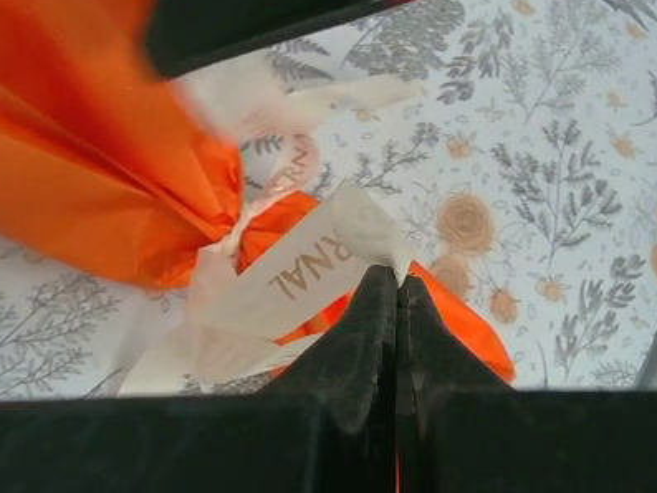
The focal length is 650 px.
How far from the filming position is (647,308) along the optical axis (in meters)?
0.42

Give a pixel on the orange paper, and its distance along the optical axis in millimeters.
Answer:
(0, 52), 278 millimeters

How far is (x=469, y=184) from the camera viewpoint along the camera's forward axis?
1.345 feet

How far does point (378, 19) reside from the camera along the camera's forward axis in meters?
0.43

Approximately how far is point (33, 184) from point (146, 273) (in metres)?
0.06

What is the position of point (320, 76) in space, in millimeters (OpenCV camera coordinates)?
(-5, -106, 402)

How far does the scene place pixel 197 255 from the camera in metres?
0.30

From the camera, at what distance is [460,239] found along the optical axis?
39.7 centimetres

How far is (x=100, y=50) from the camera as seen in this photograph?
0.913 feet

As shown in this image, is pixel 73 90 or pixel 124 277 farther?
pixel 124 277

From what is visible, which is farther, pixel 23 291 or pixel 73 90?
pixel 23 291

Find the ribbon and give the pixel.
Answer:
[302, 277]

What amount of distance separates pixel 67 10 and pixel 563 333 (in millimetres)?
322

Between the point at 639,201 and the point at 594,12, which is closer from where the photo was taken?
the point at 639,201

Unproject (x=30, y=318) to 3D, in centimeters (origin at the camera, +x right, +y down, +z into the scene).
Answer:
(-13.8, 3.3, 31.8)

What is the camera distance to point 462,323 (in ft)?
1.05

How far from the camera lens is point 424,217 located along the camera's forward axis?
1.291 feet

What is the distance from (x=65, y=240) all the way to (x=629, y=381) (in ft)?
1.10

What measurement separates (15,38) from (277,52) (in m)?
0.16
